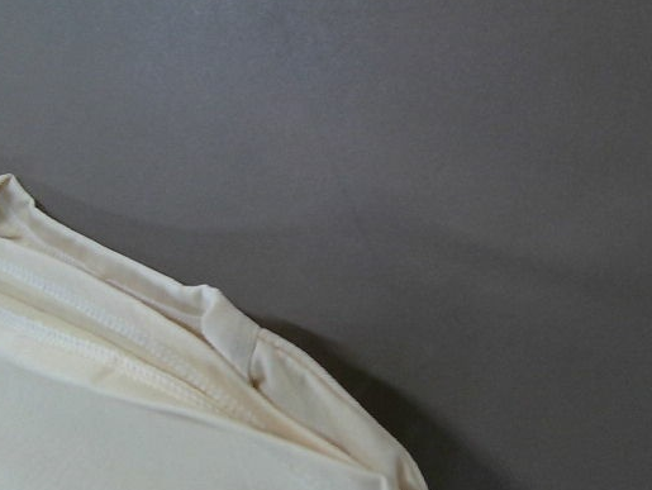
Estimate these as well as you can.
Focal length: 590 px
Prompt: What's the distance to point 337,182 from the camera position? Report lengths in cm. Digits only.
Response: 21.6

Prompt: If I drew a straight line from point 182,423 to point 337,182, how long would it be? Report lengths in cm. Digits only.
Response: 10.2

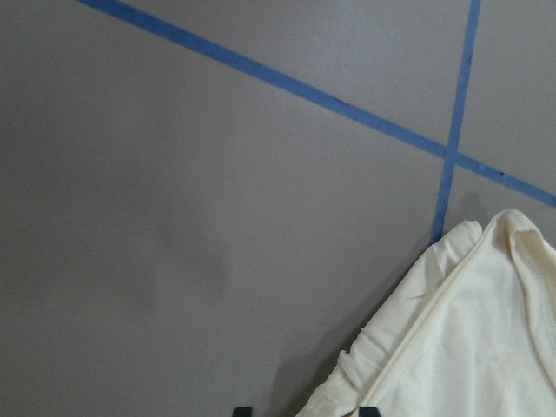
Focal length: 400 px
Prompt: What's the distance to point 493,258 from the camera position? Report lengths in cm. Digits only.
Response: 28.3

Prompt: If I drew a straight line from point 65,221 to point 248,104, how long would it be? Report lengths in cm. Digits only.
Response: 11.6

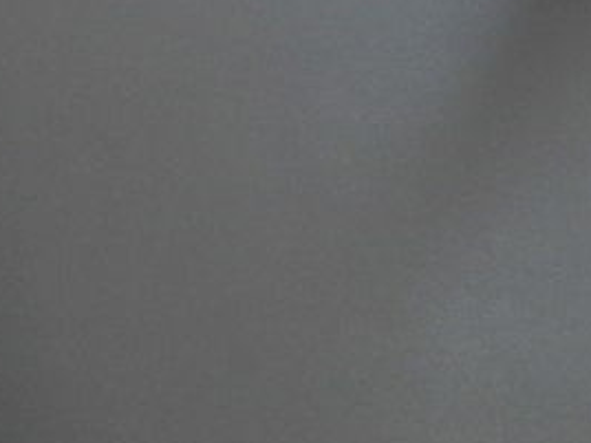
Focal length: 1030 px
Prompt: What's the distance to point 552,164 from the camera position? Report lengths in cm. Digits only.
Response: 35.3

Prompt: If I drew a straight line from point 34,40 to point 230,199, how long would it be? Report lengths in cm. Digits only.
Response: 8.0

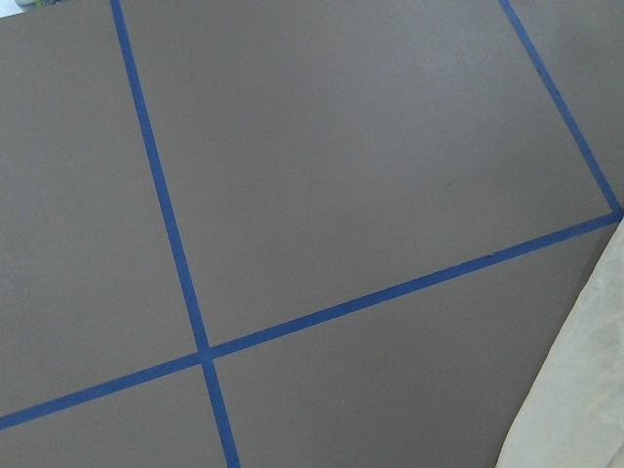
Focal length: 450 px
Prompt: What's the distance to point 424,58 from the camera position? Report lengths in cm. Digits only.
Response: 46.8

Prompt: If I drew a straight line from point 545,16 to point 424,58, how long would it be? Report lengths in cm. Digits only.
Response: 14.6

